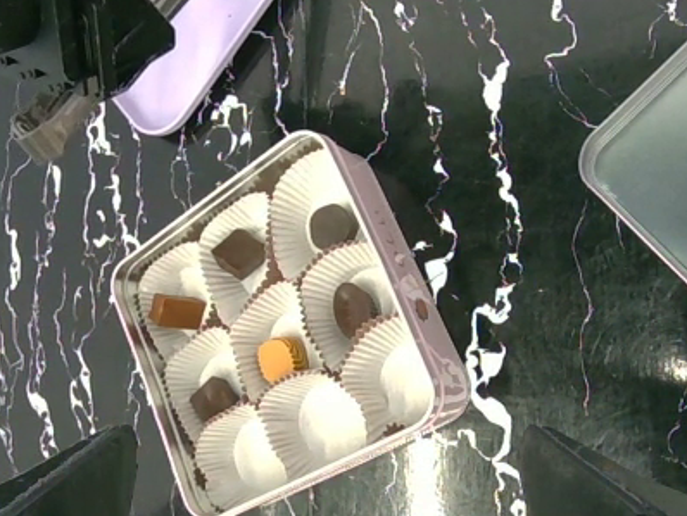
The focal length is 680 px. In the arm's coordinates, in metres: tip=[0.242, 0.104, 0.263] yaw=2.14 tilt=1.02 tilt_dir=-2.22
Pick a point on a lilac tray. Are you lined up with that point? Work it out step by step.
Lilac tray: at (216, 19)
Spot straight below the gripper: (559, 411)
Gap right in the picture ~ -0.224 m
Gap up in the picture ~ 0.276 m
Picture right, in the arm's axes = (cos(yaw), sin(yaw)) = (cos(2.14), sin(2.14)) = (-0.539, 0.842)
Picture up, in the arm's axes = (-sin(yaw), cos(yaw)) = (-0.842, -0.539)
Move = gap right * picture right + gap up * picture up = -0.224 * (-0.539, 0.842) + 0.276 * (-0.842, -0.539) = (-0.112, -0.337) m
Target = tip + move = (0.242, 0.104) + (-0.112, -0.337) = (0.130, -0.233) m
Distance to move = sqrt((-0.112)**2 + (-0.337)**2) = 0.355 m
Lined up (within 0.02 m)? 0.355 >= 0.02, so no
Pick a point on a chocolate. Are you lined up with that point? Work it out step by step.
Chocolate: at (240, 252)
Spot straight below the gripper: (559, 411)
Gap right in the picture ~ -0.192 m
Gap up in the picture ~ 0.103 m
Picture right, in the arm's axes = (cos(yaw), sin(yaw)) = (cos(2.14), sin(2.14)) = (-0.539, 0.842)
Picture up, in the arm's axes = (-sin(yaw), cos(yaw)) = (-0.842, -0.539)
Move = gap right * picture right + gap up * picture up = -0.192 * (-0.539, 0.842) + 0.103 * (-0.842, -0.539) = (0.017, -0.217) m
Target = tip + move = (0.242, 0.104) + (0.017, -0.217) = (0.259, -0.113) m
Distance to move = sqrt(0.017**2 + (-0.217)**2) = 0.218 m
Lined up (within 0.02 m)? 0.218 >= 0.02, so no
